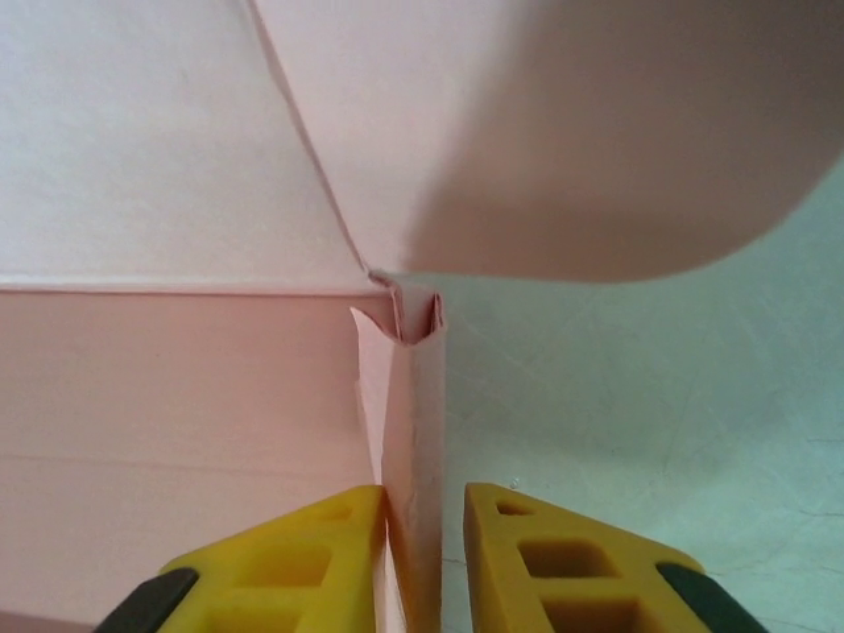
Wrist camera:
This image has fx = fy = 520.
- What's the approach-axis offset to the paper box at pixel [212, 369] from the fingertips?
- Something like 3.4 centimetres.
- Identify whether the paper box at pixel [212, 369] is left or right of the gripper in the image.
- I'd say left.
